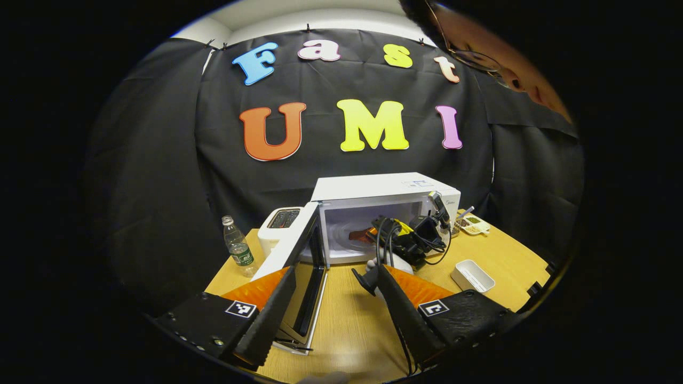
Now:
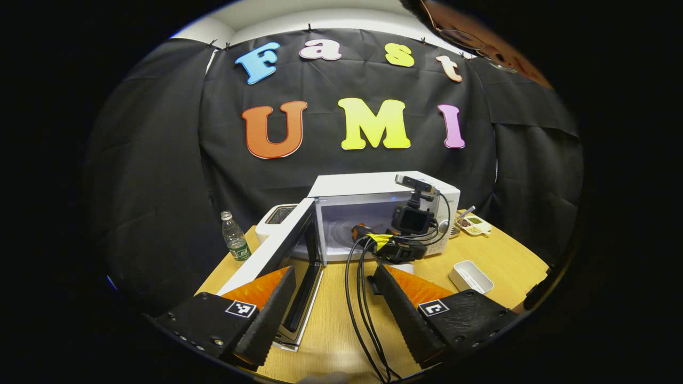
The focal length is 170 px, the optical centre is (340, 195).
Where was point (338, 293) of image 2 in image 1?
[343, 295]
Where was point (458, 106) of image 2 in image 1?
[456, 107]
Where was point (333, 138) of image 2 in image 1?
[332, 140]
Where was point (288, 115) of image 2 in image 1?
[287, 116]
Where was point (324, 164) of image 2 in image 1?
[323, 166]
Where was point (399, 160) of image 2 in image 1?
[397, 161]
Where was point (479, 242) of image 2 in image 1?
[478, 242]
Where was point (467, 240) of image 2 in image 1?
[467, 240]
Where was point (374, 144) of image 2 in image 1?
[373, 145]
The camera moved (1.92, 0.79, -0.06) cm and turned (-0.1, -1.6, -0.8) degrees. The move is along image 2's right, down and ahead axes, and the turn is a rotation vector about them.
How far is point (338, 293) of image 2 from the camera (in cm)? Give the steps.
Match in image 1: (343, 295)
Lens distortion: too large to triangulate
Depth ≈ 34.7 cm
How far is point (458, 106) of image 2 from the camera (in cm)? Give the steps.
Match in image 1: (456, 107)
Lens distortion: too large to triangulate
Depth ≈ 68.0 cm
